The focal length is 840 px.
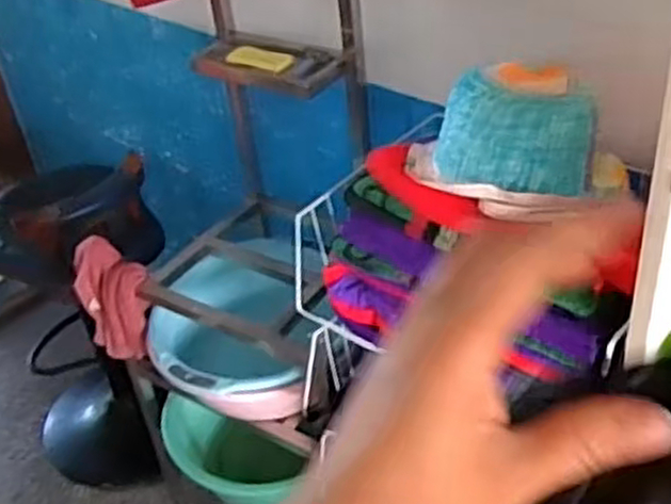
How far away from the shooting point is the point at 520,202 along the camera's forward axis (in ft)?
2.765

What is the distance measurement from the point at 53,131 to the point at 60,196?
54.5cm

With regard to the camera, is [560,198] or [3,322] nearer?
[560,198]

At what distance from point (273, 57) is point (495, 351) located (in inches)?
37.78

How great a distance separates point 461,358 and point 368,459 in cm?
4.1

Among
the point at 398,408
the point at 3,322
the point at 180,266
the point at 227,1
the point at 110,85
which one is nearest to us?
the point at 398,408

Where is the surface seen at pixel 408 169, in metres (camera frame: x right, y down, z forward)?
(0.080, -0.090, 0.921)

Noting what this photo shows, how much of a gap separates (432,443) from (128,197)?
4.192ft

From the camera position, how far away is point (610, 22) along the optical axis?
46.82 inches

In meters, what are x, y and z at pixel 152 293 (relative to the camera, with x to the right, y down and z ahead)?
(-0.278, 0.063, 1.273)

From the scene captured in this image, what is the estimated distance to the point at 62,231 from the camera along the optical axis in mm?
1415

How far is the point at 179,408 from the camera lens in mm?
1399

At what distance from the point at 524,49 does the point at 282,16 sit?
357 mm

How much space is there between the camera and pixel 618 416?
240mm

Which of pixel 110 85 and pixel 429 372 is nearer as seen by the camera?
pixel 429 372

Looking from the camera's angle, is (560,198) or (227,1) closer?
(560,198)

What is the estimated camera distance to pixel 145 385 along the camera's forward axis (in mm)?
1453

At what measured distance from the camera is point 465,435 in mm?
248

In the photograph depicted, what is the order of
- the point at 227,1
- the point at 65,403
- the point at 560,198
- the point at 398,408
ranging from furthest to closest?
the point at 65,403 → the point at 227,1 → the point at 560,198 → the point at 398,408

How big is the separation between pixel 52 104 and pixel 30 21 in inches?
7.44

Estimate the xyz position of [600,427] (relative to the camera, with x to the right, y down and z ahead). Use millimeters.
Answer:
(77, 51, 242)

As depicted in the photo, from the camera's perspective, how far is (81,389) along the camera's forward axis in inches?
78.91

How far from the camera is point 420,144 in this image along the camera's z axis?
3.252ft
